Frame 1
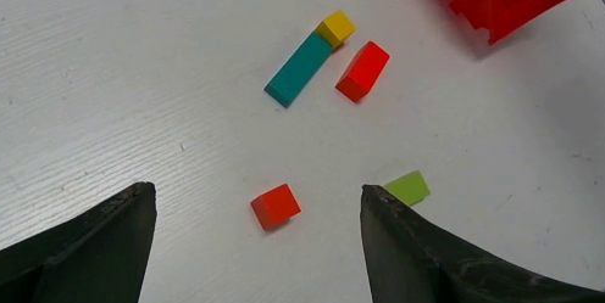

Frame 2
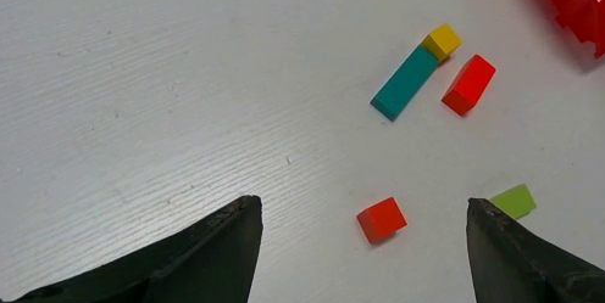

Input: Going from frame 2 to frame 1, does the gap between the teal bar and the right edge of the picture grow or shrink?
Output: Grow.
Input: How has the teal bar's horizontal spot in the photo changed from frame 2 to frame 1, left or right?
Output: Left.
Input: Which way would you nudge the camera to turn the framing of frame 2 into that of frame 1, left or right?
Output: Right.
